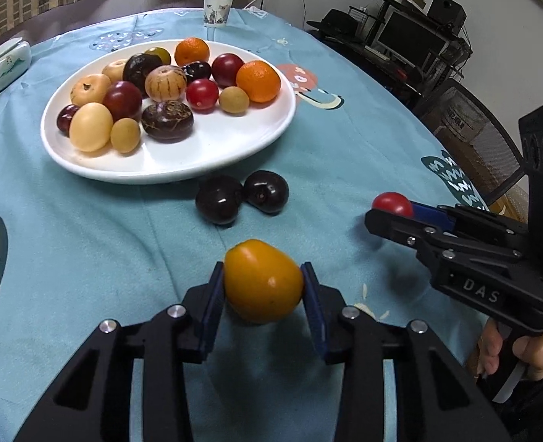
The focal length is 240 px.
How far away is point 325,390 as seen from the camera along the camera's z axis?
0.11m

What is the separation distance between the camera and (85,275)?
0.353 ft

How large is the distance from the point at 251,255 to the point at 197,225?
6.0cm

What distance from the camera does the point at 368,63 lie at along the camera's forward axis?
2.790 feet

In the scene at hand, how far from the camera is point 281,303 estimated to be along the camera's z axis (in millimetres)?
100

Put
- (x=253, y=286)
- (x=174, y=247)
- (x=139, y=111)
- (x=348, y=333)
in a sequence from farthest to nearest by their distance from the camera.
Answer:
(x=139, y=111) > (x=174, y=247) > (x=253, y=286) > (x=348, y=333)

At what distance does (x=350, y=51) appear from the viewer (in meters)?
0.90

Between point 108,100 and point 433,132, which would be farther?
point 433,132

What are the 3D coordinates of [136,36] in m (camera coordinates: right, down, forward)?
(-0.265, -0.359, 0.295)

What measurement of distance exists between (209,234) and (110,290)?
2.90 inches

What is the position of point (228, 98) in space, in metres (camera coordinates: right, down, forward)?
(-0.039, -0.111, 0.191)

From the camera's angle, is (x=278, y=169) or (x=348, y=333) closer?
(x=348, y=333)

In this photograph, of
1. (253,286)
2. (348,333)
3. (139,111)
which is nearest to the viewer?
(348,333)

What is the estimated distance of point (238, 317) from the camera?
125mm

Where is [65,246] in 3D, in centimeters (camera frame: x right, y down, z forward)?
(-13.6, 1.9, 11.0)

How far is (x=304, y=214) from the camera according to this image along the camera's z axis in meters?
0.17

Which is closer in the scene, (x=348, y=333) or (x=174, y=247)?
(x=348, y=333)

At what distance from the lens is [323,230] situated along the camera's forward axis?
0.17 m

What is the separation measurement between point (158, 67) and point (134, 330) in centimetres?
22.3

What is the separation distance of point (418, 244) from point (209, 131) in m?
0.18

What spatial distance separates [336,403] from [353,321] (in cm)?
8.4

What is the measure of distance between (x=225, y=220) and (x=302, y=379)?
4.27 inches

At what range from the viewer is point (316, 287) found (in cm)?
9.8
